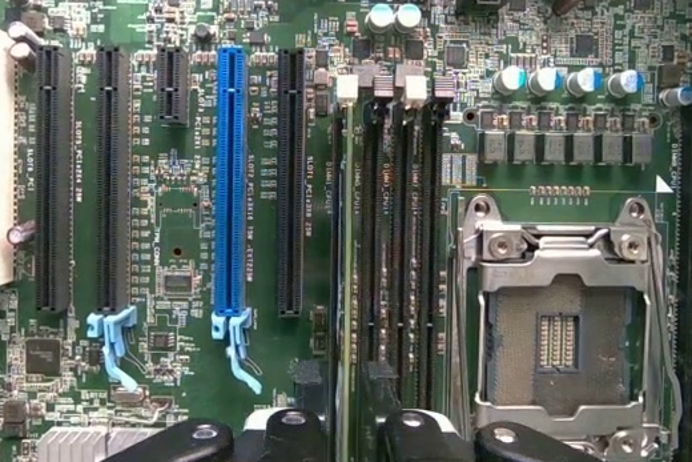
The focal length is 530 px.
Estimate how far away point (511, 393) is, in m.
0.184
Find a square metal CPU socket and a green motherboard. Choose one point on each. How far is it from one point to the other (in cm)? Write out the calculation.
Square metal CPU socket: pixel (556, 322), depth ≈ 18.5 cm
Green motherboard: pixel (178, 242), depth ≈ 18.5 cm
Difference across the image ≈ 13.7 cm
Depth difference = 18.5 − 18.5 = 0.0 cm
Total distance = √(difference across the image² + depth difference²) = √(13.7² + 0.0²) = 13.7 cm
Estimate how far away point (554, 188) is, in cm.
18.6
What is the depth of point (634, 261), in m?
0.183
